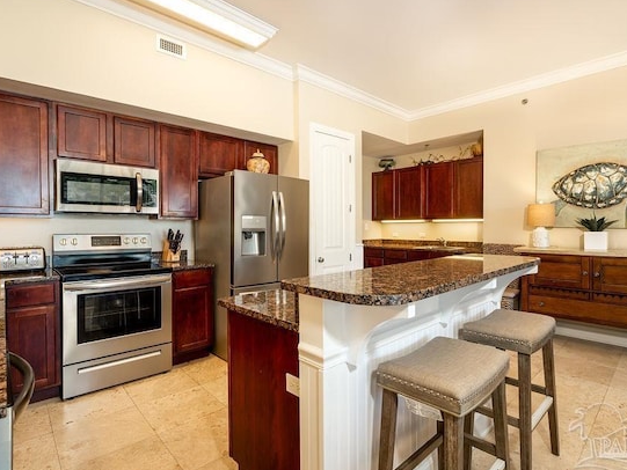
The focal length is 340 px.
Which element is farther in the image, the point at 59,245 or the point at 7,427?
the point at 59,245

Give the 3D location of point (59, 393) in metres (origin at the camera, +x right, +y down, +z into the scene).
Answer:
(-1.87, 1.17, 2.61)

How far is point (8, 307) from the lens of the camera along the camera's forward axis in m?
2.35

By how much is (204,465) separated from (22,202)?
2271 millimetres

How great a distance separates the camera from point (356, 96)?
435 cm

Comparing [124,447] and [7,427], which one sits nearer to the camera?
[7,427]

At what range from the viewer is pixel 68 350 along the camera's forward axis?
100 inches

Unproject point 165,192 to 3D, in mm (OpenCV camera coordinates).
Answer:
(-1371, -393, 3230)

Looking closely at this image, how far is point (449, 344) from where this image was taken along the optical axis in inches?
54.3

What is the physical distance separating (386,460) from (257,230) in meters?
2.33

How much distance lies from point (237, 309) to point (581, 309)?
3413 mm

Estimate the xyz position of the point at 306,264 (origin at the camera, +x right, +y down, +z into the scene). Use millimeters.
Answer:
(-67, 317, 3654)

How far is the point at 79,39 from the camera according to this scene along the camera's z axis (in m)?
2.58

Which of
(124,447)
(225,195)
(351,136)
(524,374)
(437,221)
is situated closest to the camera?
(524,374)

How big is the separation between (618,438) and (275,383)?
6.97 ft

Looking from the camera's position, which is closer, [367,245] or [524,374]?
[524,374]

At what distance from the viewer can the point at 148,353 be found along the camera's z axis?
2903 mm

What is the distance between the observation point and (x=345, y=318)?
1.19 m

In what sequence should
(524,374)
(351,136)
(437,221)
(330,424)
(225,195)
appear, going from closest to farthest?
(330,424)
(524,374)
(225,195)
(351,136)
(437,221)

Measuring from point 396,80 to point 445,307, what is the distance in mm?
3222

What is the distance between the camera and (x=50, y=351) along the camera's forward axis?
8.24 ft

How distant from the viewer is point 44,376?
2496 millimetres

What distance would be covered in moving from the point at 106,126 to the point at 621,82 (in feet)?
16.1
